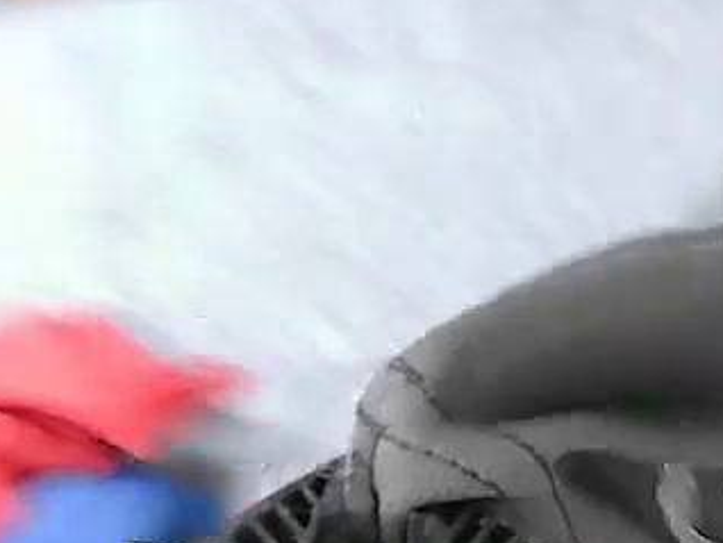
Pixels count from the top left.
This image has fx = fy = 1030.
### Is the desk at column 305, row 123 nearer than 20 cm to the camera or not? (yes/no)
No.

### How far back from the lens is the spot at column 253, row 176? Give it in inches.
17.9 in.

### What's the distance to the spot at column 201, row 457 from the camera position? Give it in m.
0.400 m.

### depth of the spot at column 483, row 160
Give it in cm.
43.5 cm.

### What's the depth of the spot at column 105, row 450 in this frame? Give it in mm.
393 mm.

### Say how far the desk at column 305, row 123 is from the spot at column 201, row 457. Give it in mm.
153 mm.

